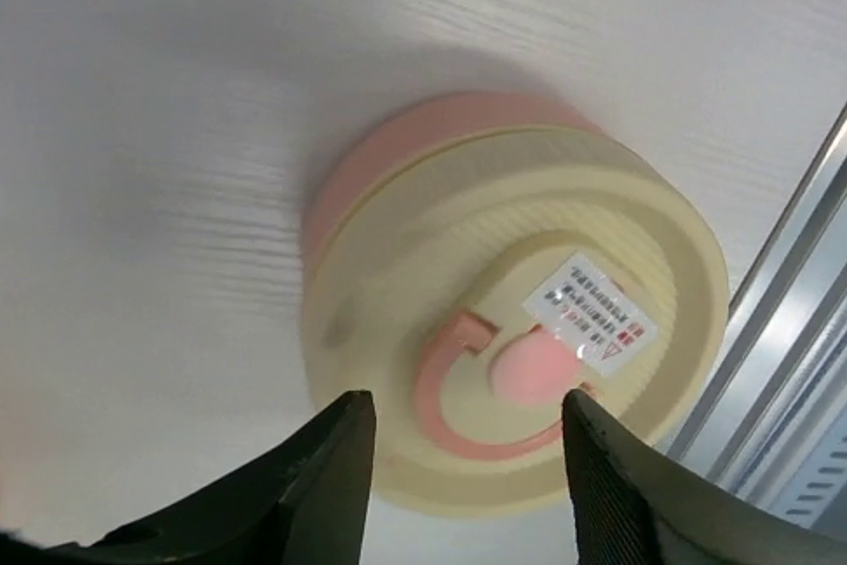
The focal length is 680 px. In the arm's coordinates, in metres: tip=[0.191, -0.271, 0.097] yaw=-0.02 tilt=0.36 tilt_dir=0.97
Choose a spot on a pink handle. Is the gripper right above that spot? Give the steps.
Pink handle: at (467, 335)
Spot straight below the gripper: (445, 350)
Gap right in the image ≈ 0.006 m
Gap up in the image ≈ 0.003 m
Image right, in the arm's axes = (cos(yaw), sin(yaw)) = (cos(-0.02), sin(-0.02)) = (1.000, -0.020)
Image up, in the arm's axes = (-sin(yaw), cos(yaw)) = (0.020, 1.000)
Move = gap right × image right + gap up × image up = 0.006 × (1.000, -0.020) + 0.003 × (0.020, 1.000) = (0.006, 0.003) m
Target = tip + move = (0.191, -0.271) + (0.006, 0.003) = (0.197, -0.268) m
Length of the move = √(0.006² + 0.003²) = 0.007 m
Lined up (within 0.02 m)? 0.007 < 0.02, so yes
